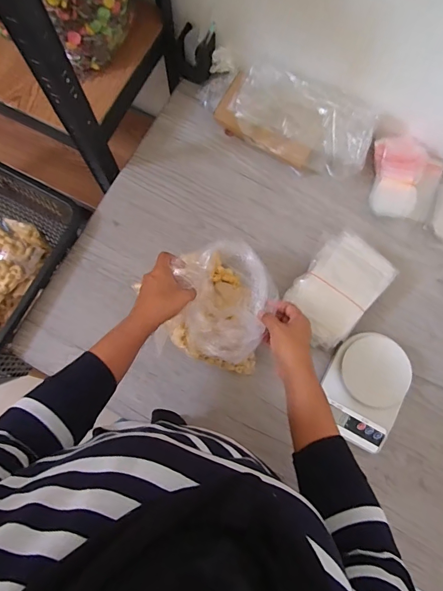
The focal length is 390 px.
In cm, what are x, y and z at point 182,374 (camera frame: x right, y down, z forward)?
(-6.8, 13.6, 66.8)

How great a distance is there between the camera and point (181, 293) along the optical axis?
545 millimetres

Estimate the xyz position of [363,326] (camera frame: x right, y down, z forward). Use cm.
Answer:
(25.6, 5.6, 71.0)

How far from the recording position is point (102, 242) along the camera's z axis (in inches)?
28.78

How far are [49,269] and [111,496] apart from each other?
53.2cm

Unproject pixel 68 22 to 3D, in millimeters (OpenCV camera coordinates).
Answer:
(-239, -424, 612)

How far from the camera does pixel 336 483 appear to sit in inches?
18.87

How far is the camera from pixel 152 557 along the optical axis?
0.222 meters

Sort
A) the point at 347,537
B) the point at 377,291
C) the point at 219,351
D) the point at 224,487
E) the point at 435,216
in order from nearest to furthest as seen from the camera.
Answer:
the point at 224,487 < the point at 347,537 < the point at 219,351 < the point at 377,291 < the point at 435,216

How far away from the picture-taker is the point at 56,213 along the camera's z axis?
805 millimetres

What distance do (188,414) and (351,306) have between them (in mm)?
330

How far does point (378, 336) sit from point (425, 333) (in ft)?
0.374

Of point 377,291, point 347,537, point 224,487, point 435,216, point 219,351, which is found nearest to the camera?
point 224,487

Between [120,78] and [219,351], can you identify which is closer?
[219,351]

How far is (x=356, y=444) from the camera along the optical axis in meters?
0.649

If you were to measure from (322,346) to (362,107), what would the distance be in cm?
41.7

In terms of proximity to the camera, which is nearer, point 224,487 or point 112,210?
point 224,487

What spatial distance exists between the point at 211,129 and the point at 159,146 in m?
0.107

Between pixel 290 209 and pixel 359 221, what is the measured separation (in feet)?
0.430

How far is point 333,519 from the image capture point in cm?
42.5

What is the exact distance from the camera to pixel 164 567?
0.722ft

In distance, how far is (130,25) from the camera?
685 millimetres

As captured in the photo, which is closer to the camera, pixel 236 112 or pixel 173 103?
pixel 236 112
